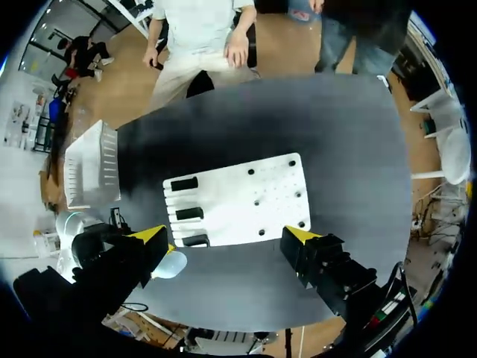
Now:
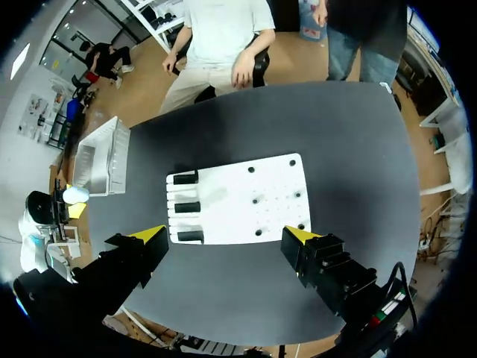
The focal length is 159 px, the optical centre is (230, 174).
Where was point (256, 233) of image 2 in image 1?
[259, 233]
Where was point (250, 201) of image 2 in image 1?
[252, 203]
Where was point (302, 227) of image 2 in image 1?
[302, 224]
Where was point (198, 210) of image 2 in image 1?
[201, 216]
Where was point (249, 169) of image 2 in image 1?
[249, 171]
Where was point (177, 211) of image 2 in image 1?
[178, 218]
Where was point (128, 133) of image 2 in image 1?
[115, 135]
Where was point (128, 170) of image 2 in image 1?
[121, 175]
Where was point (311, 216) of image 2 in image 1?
[310, 214]
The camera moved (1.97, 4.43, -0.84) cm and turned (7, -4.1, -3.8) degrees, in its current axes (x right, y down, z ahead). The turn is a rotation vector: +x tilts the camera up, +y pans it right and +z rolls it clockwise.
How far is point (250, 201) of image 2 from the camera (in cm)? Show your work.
In image 1: (252, 203)
Lens distortion: small
Without the rotation = (252, 203) rotated by (-7, 4.1, 3.8) degrees = (262, 226)
Parallax in y = 226 - 201 = 25 px
Pixels from centre = 226 - 174 = 52 px
Depth = (focal length * move down - pixels from centre * move ahead) / parallax = (159 * 4.43 - 52 * (-0.84)) / 25 = (704.37 - (-43.68)) / 25 = 748.05 / 25 = 29.9 cm
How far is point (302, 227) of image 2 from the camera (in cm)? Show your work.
In image 1: (302, 224)
Lens distortion: too large to triangulate
Depth ~ 25.7 cm
